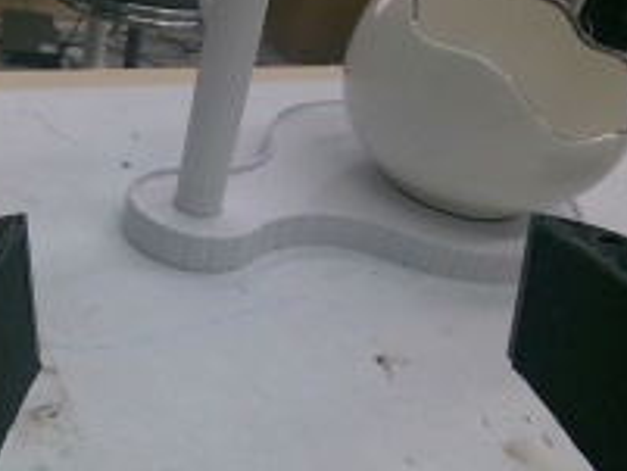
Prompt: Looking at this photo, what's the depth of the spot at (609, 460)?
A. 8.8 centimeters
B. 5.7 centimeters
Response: A

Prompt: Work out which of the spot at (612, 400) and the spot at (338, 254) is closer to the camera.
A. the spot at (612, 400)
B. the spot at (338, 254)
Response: A

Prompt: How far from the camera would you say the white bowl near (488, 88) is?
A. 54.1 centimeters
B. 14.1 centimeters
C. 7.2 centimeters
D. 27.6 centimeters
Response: D

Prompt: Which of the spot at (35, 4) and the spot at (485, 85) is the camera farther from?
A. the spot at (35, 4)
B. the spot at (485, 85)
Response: A

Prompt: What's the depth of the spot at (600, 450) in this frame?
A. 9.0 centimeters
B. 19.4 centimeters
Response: A

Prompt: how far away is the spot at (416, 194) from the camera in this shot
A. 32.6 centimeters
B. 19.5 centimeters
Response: A

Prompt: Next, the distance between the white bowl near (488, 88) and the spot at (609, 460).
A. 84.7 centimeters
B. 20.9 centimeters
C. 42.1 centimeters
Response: B

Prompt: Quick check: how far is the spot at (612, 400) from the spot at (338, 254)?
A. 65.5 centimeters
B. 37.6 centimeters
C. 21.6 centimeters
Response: C

